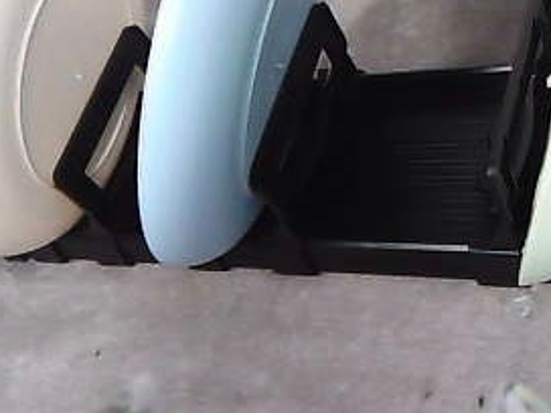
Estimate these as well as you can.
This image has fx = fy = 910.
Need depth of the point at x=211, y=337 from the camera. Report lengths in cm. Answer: 46.2cm
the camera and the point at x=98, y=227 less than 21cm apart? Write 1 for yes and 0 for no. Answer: 0
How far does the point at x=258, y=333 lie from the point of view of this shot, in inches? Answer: 17.7in
